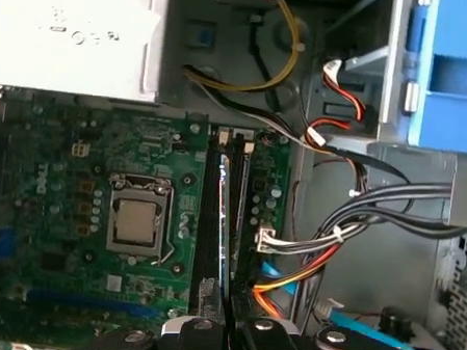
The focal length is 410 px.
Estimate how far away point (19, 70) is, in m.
0.199
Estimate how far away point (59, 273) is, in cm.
34.8
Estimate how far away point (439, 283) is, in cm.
35.2
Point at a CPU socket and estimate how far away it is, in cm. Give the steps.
Location: (141, 198)
Edges: (134, 255), (143, 176)
Size in the image = sqrt((143 - 134)^2 + (255 - 176)^2) = 80 px
True size: about 6.5 cm
Depth = focal length * true size / size in the image = 410 * 6.5 / 80 = 33.3 cm
